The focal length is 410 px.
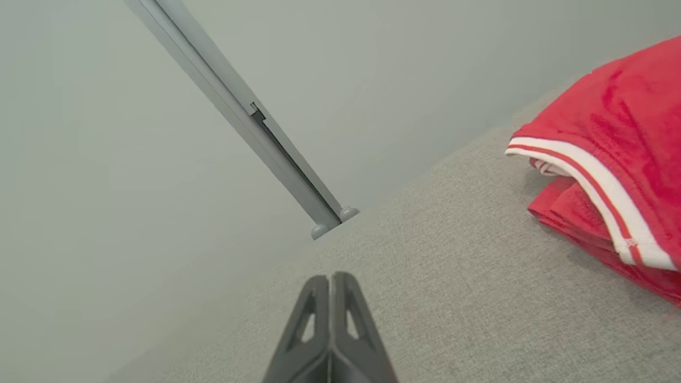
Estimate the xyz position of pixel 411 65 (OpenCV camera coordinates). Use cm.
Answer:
(11.6, -20.9, 73.1)

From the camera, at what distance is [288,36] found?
708 mm

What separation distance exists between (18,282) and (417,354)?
1.01 meters

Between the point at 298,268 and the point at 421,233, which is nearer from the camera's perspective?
the point at 421,233

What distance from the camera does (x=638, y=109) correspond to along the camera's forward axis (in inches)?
9.33

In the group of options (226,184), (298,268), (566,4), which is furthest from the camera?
(226,184)

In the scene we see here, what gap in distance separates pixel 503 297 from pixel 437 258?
7.4 cm

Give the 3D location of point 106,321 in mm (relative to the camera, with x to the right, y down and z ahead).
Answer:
(-564, 310, 930)

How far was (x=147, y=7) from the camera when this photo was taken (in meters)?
0.69

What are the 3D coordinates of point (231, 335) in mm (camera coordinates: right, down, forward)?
(-118, 154, 420)

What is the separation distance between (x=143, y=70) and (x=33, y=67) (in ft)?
0.64

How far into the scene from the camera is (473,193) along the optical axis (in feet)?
1.22

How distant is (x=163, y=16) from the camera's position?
0.70 meters

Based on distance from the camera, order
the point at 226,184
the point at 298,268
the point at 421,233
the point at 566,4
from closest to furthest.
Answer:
the point at 421,233 → the point at 298,268 → the point at 566,4 → the point at 226,184

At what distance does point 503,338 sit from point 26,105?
872mm

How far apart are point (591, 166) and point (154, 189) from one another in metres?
0.76

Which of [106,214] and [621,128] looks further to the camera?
[106,214]

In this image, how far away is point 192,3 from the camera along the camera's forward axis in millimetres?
686

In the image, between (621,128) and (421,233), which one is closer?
(621,128)

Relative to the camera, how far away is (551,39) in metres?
0.72

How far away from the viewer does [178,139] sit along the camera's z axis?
2.541 feet

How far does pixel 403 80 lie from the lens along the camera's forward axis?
29.15 inches

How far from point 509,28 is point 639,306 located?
0.61 meters
